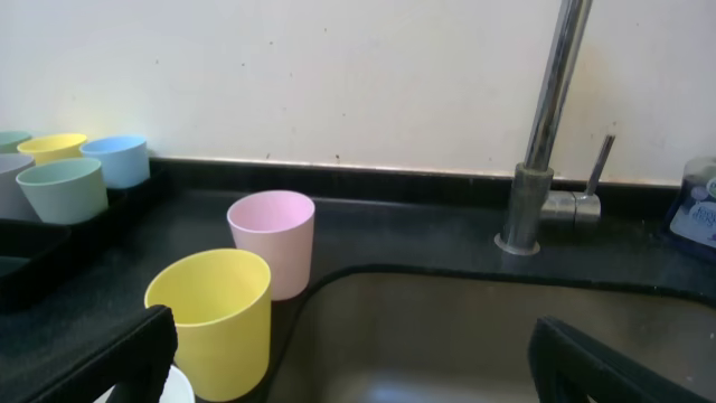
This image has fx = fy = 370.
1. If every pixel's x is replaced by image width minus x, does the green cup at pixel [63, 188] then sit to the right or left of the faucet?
Right.
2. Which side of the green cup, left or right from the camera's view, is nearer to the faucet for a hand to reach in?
Right.
